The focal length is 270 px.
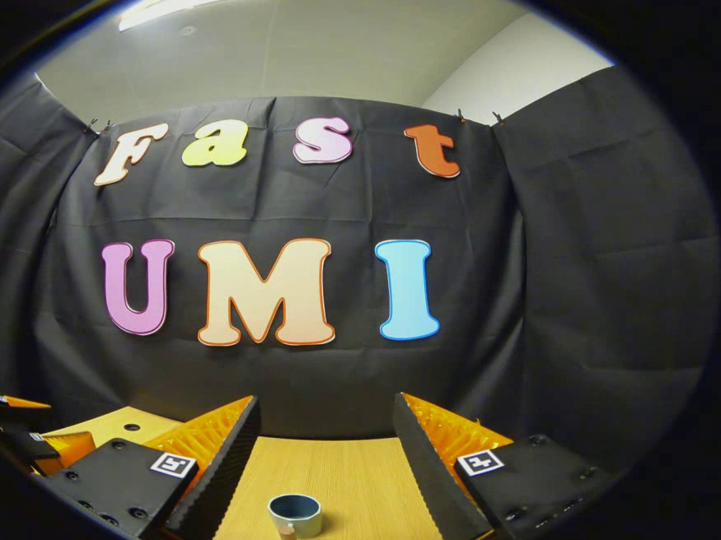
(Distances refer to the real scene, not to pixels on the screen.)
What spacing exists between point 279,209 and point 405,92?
2.03m

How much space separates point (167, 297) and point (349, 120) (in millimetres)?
920

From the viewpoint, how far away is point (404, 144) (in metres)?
0.86

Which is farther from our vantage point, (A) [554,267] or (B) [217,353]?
(A) [554,267]

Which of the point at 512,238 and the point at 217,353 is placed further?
the point at 512,238

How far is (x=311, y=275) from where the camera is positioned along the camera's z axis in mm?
691

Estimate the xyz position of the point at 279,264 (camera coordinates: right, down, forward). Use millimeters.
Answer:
(-215, -17, 683)

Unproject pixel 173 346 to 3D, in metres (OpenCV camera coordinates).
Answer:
(-0.500, 0.234, 0.553)

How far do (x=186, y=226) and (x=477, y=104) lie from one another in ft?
5.93

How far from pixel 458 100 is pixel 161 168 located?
1922 mm

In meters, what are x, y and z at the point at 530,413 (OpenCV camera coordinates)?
(0.566, 0.501, 0.593)

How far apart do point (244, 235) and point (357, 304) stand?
0.38 m

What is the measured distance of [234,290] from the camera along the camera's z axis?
2.096 feet

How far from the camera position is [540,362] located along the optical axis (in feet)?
2.07

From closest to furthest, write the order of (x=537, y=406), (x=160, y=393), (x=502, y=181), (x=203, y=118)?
(x=160, y=393), (x=537, y=406), (x=203, y=118), (x=502, y=181)

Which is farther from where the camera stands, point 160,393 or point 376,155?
point 376,155

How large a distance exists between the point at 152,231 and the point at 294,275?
0.43m

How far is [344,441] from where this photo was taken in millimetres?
602

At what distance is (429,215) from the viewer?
79.4cm

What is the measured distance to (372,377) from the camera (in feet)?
2.12

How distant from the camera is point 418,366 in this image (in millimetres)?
666

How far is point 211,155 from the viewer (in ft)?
2.12

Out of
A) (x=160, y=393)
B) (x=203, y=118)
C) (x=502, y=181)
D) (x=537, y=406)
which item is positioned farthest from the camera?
(x=502, y=181)
